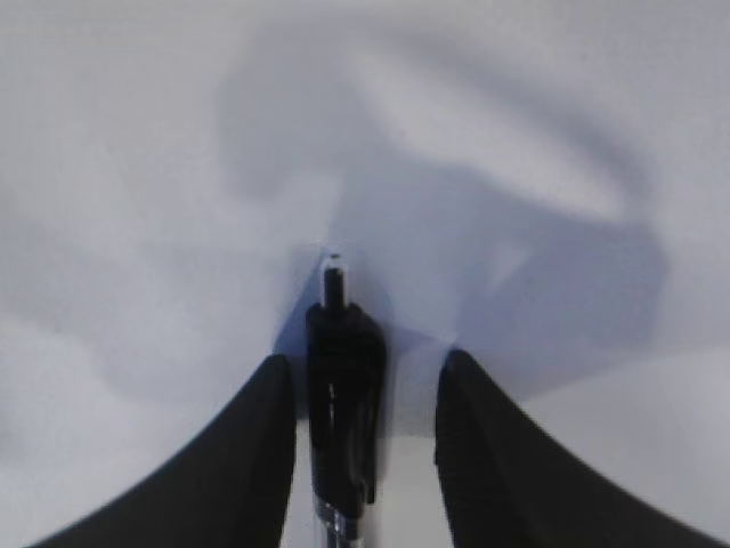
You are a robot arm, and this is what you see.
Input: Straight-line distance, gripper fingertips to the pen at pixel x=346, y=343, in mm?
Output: I estimate 17 millimetres.
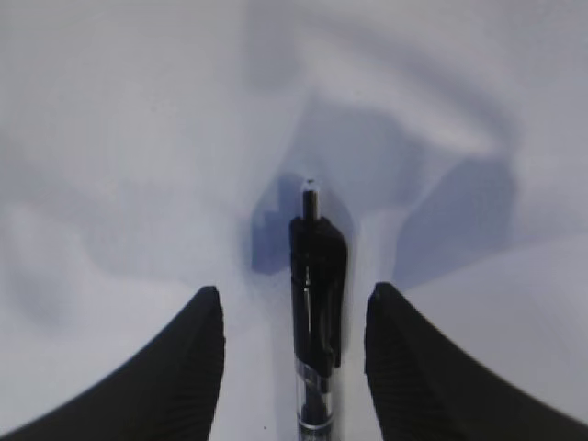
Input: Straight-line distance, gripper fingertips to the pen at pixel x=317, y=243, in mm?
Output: I estimate 16 millimetres.
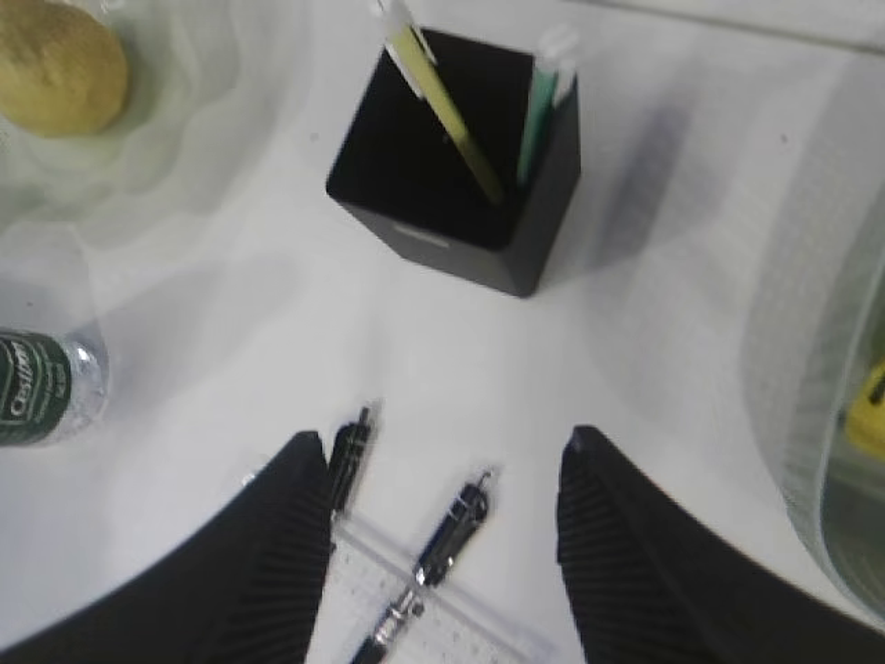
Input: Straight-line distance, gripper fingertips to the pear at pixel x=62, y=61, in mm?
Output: I estimate 341 millimetres.
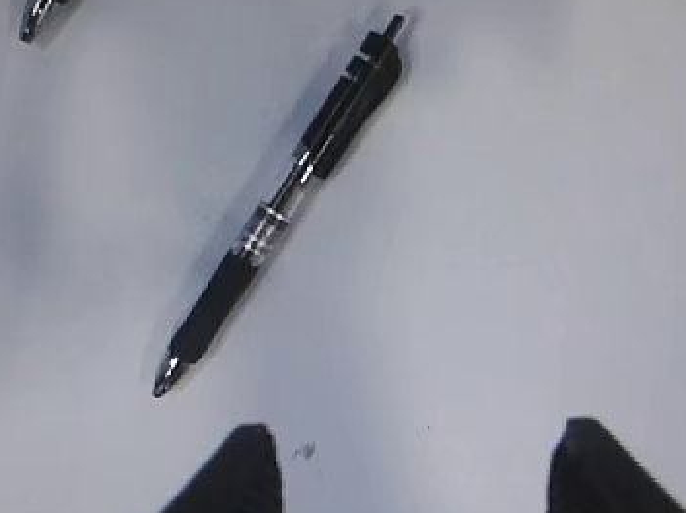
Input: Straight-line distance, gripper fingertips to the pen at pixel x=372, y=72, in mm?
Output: I estimate 200 millimetres.
